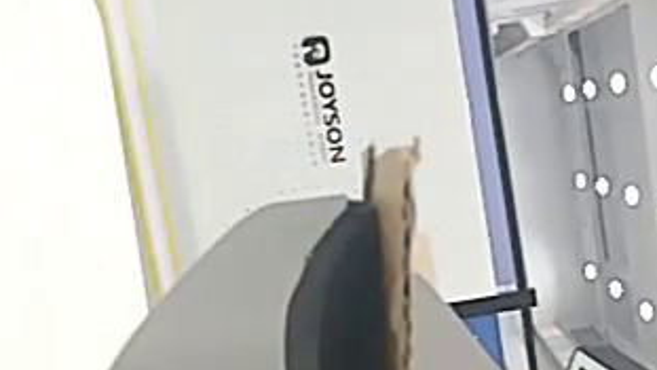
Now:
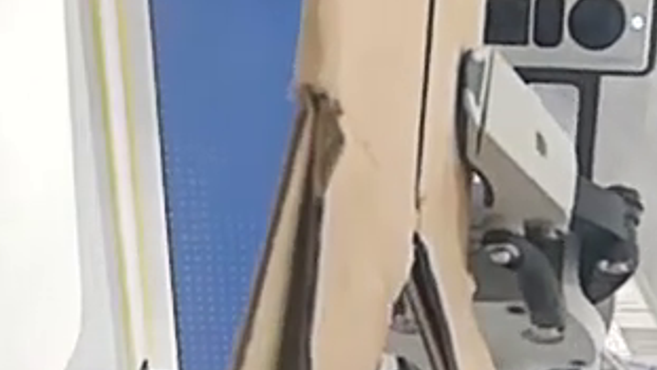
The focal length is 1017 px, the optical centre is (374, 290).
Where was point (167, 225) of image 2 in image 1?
out of view
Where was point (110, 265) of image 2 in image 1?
out of view
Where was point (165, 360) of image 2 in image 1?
out of view
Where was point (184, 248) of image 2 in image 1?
out of view
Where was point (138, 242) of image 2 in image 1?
out of view
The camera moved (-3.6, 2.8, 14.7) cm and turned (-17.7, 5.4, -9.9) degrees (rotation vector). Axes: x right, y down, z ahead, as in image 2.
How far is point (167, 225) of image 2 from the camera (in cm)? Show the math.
Same point in image 1: out of view, so can't triangulate
Depth by eye ≈ 346.7 cm
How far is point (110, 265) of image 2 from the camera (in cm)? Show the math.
Same point in image 1: out of view, so can't triangulate
Depth by eye ≈ 327.9 cm
